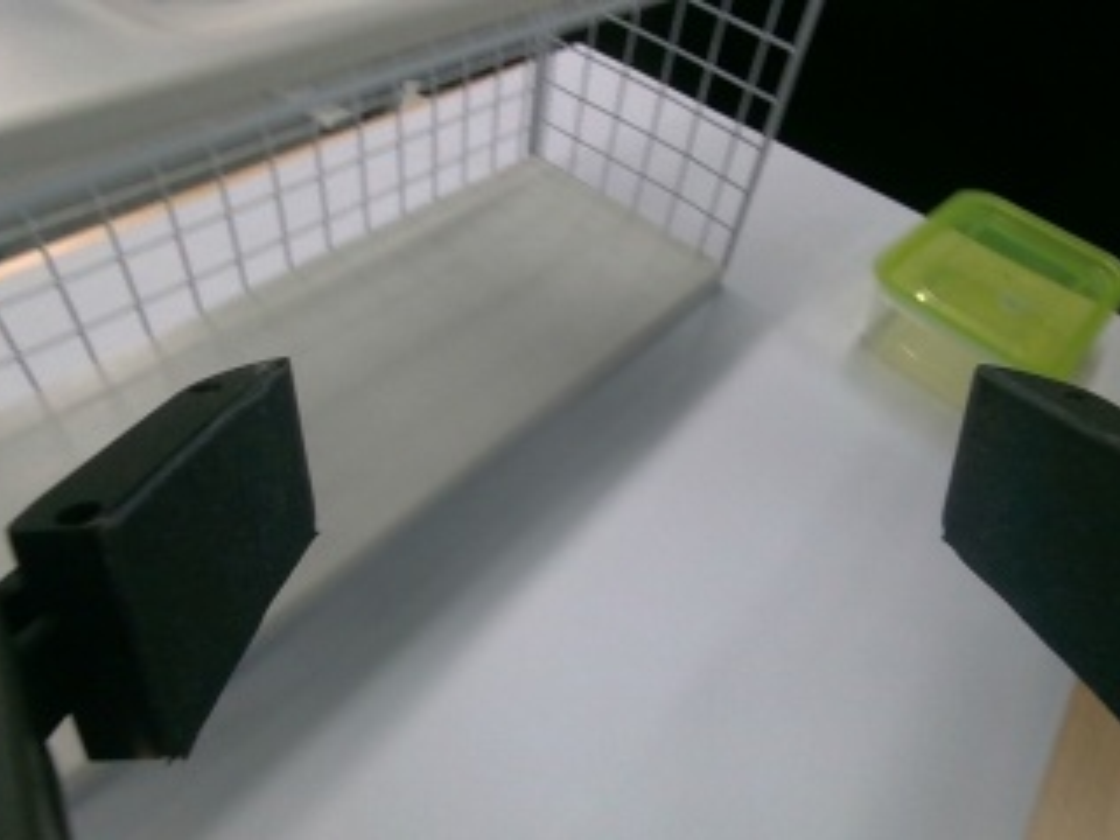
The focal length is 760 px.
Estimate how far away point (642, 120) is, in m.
0.568
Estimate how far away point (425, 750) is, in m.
0.260
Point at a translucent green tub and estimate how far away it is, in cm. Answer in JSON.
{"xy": [1002, 278], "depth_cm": 44.4}
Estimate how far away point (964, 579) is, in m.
0.342
